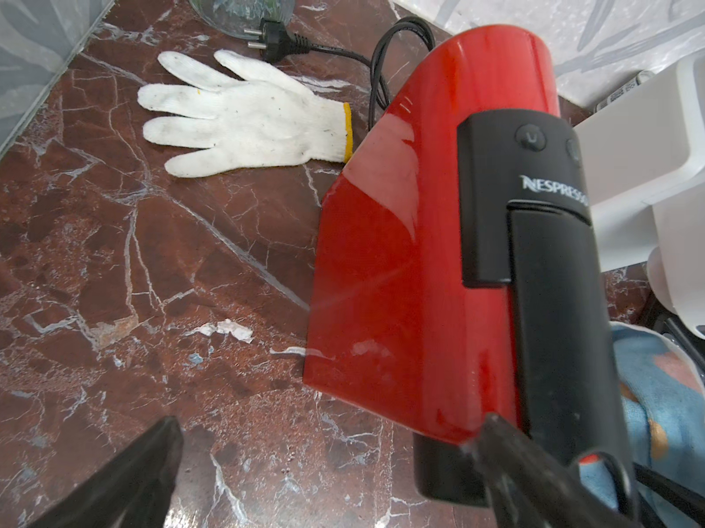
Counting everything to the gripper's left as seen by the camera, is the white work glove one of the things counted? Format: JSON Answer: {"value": "yes"}
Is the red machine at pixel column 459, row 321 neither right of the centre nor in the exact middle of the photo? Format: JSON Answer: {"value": "no"}
